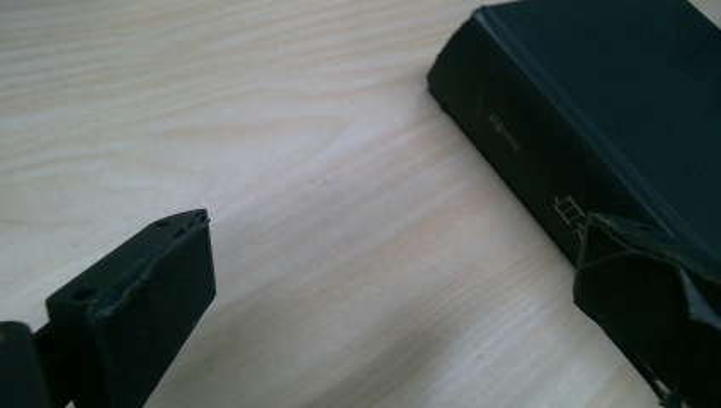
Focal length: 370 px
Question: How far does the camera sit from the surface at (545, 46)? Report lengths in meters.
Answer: ~0.142 meters

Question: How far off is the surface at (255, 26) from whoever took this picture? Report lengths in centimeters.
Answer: ~16.6 centimeters

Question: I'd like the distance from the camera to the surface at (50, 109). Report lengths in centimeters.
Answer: ~12.4 centimeters

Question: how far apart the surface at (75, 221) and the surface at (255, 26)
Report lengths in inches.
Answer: ~4.3 inches

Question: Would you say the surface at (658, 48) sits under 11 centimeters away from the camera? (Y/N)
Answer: N

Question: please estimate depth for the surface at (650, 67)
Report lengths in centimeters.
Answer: ~15.4 centimeters

